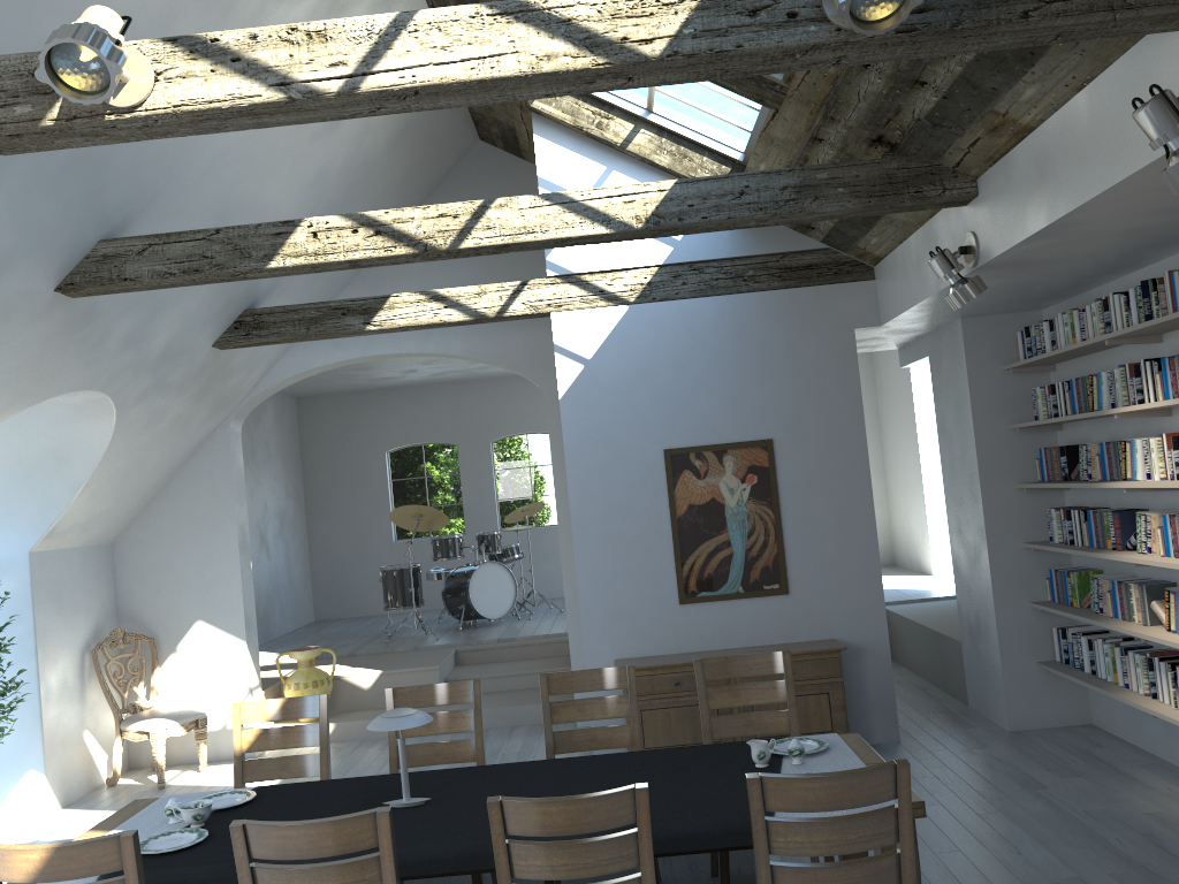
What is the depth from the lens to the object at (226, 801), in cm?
412.6
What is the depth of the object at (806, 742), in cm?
409.6
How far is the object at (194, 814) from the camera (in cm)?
385.5
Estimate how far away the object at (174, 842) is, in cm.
365.3
